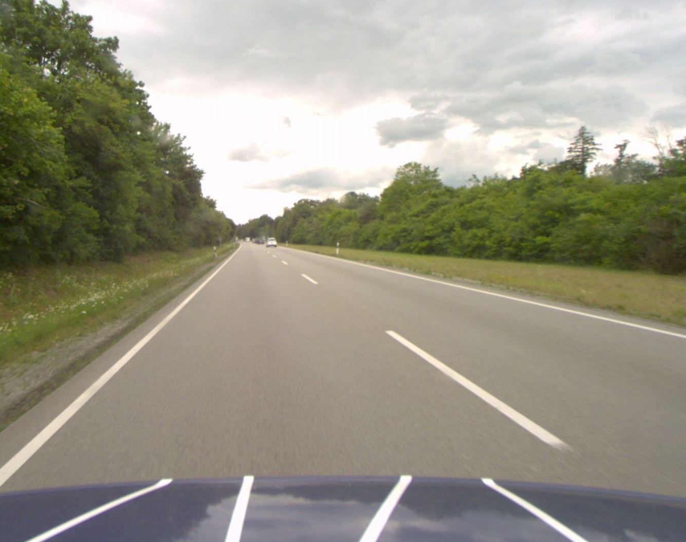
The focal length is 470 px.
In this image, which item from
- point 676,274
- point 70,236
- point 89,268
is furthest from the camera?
point 676,274

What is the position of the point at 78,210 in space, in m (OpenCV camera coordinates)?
(-9.46, -2.12, 14.94)

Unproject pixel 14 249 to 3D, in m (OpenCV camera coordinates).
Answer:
(-9.41, -0.57, 11.68)

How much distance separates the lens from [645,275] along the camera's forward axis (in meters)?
24.0

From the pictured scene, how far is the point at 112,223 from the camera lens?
20350 mm

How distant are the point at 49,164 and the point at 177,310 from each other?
6360 mm

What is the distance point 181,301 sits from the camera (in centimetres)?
1213

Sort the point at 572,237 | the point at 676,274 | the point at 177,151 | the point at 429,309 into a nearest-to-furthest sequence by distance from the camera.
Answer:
the point at 429,309 → the point at 676,274 → the point at 572,237 → the point at 177,151

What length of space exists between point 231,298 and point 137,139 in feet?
59.8

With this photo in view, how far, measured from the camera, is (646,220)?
2509 centimetres

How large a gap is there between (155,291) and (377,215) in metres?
61.4

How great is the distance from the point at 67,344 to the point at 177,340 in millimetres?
1941

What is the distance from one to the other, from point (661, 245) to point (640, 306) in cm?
1470

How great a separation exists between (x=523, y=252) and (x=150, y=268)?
23837 millimetres

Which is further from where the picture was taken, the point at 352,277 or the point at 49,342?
the point at 352,277

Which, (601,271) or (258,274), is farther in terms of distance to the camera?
(601,271)

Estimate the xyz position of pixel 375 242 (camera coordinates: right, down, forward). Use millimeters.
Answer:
(3560, -3975, 65044)

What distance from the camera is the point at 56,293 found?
43.7 ft

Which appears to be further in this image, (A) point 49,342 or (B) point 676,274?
(B) point 676,274

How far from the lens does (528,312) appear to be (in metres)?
10.5

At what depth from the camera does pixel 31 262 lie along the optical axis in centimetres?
1396

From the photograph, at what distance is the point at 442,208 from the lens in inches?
1775

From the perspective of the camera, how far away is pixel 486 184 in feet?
145
